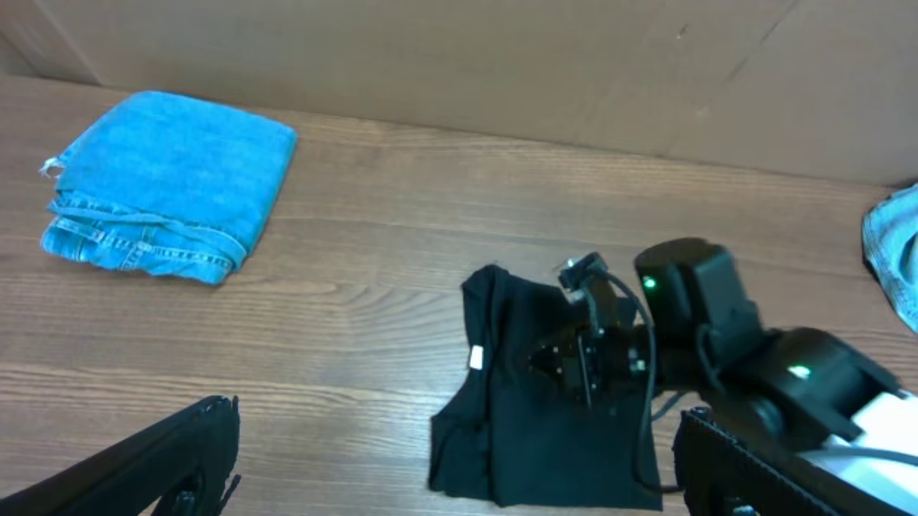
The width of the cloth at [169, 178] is 0.286 m.
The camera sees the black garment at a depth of 0.503 m.
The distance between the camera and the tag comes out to 0.552 m.
